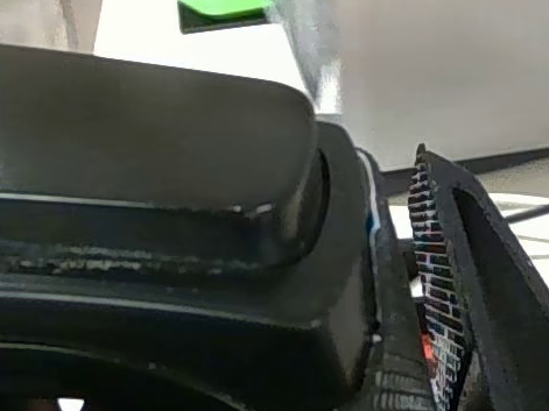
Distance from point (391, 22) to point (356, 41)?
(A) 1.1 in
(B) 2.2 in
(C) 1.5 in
A
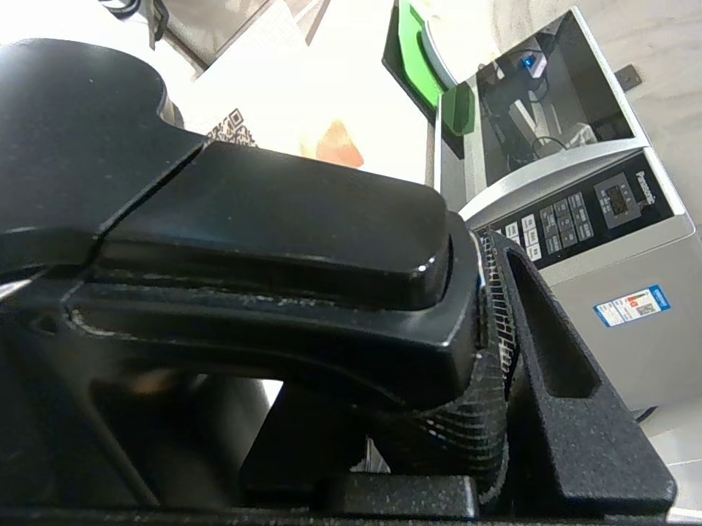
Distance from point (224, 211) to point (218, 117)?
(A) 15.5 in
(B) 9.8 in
B
